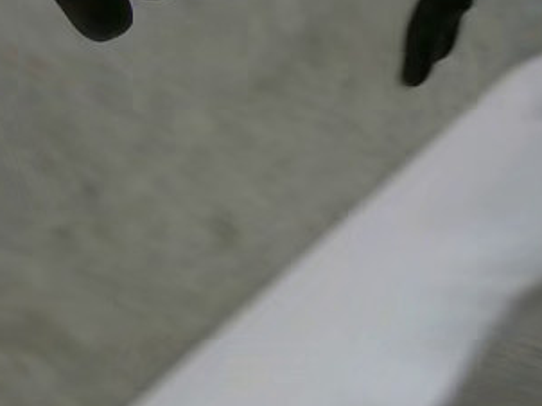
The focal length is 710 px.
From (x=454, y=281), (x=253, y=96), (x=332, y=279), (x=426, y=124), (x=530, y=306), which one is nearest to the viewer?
(x=530, y=306)

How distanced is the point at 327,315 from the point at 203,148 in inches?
8.08

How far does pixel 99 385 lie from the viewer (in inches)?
23.65

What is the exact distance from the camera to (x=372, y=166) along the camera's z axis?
730 millimetres

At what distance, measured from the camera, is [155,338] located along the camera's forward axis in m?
0.623

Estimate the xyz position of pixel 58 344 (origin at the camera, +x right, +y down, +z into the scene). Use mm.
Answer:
(-168, 113, 588)

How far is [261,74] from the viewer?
67.7cm

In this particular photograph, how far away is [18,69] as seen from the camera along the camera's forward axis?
1.908 ft

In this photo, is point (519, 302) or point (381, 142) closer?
point (519, 302)

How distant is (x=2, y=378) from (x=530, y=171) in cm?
43.9

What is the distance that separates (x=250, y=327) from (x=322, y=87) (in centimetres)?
25.3

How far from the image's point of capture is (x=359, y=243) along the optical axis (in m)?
0.623

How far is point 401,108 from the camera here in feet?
2.462

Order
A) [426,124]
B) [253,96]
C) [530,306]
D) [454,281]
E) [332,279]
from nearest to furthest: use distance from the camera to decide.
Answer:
[530,306]
[454,281]
[332,279]
[253,96]
[426,124]

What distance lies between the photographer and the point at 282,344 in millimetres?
535

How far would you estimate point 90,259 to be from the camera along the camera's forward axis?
601 mm

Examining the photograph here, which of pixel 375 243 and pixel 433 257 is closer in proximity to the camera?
pixel 433 257

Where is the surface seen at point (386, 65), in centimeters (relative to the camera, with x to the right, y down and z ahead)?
(12.4, -14.7, 74.3)

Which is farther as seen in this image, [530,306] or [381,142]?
[381,142]

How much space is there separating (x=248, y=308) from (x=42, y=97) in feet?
0.817

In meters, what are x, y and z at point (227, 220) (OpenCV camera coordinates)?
(-0.038, 0.016, 0.656)

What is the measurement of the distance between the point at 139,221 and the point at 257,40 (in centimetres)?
20.5

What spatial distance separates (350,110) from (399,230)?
175 millimetres
